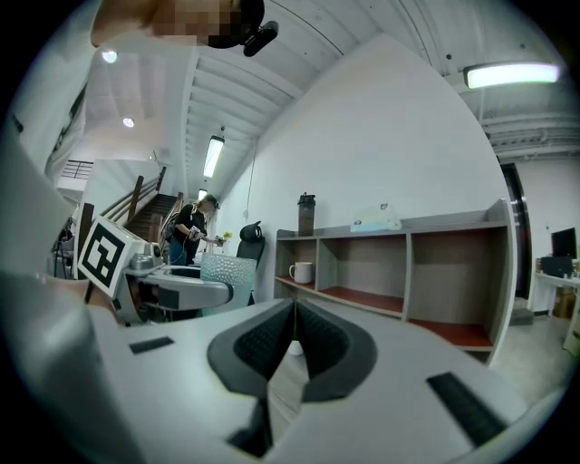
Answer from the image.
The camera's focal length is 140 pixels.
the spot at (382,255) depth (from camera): 43.3 centimeters
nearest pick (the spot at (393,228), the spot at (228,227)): the spot at (393,228)
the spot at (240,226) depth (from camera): 170.8 centimeters
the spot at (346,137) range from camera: 60.4 centimeters
